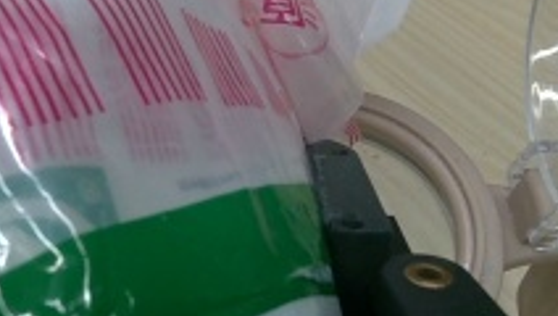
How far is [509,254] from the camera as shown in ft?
0.440

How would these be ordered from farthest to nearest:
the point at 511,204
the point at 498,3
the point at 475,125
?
the point at 498,3, the point at 475,125, the point at 511,204

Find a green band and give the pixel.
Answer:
(114, 293)

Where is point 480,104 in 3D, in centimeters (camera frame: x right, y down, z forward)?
(9.3, -2.5, 26.9)

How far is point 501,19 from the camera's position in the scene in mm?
300

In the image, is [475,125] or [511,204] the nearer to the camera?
[511,204]

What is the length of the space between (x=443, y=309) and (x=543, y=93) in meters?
0.076

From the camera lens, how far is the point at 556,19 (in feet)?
0.401

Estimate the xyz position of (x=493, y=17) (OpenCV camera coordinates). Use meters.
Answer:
(0.111, -0.073, 0.301)

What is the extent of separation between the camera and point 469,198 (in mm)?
133

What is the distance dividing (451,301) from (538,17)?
0.261 feet

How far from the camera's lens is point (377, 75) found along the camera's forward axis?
11.00 inches

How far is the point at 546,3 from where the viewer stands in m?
0.122

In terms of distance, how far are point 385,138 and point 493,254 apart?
0.035m

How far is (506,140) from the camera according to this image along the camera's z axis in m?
0.256

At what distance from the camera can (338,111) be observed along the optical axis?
13.5 cm

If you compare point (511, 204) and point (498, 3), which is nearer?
point (511, 204)
